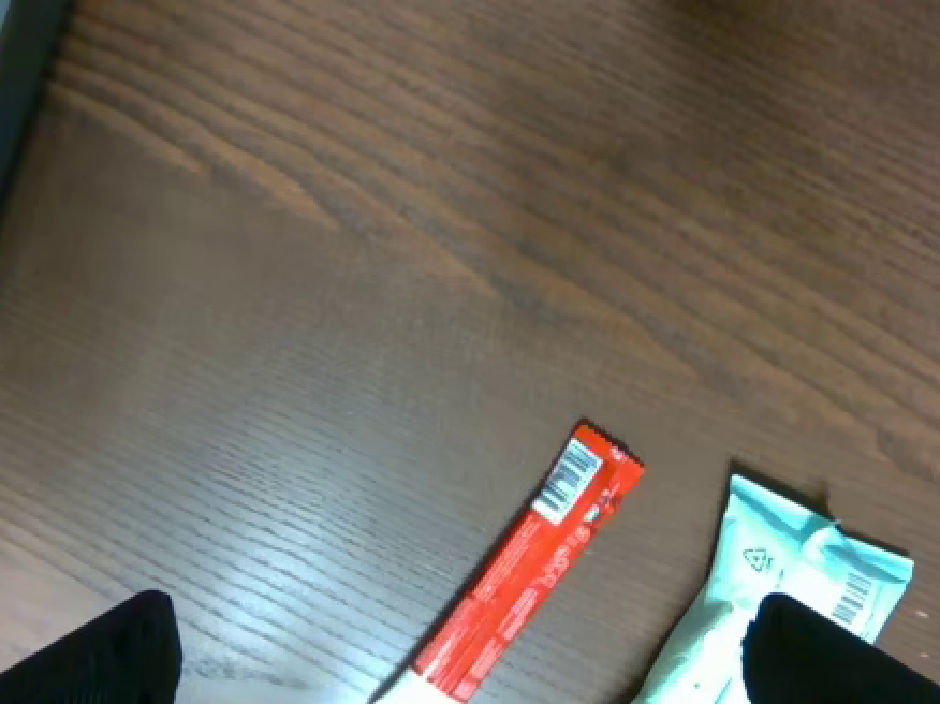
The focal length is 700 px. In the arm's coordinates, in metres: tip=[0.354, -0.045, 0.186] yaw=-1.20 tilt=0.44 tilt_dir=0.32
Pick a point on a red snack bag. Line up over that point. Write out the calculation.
Red snack bag: pixel (595, 473)
Spot straight below the gripper: (440, 459)
Gap right in the picture: about 0.063 m
Gap up in the picture: about -0.004 m
Picture right, in the arm's axes = (cos(yaw), sin(yaw)) = (cos(-1.20), sin(-1.20)) = (0.362, -0.932)
Picture up, in the arm's axes = (-sin(yaw), cos(yaw)) = (0.932, 0.362)
Move = gap right * picture right + gap up * picture up = 0.063 * (0.362, -0.932) + (-0.004) * (0.932, 0.362) = (0.019, -0.060) m
Target = tip + move = (0.354, -0.045) + (0.019, -0.060) = (0.373, -0.105) m
Distance to move = sqrt(0.019^2 + (-0.060)^2) = 0.063 m
Lined up before the move (within 0.02 m)? 0.063 >= 0.02, so no
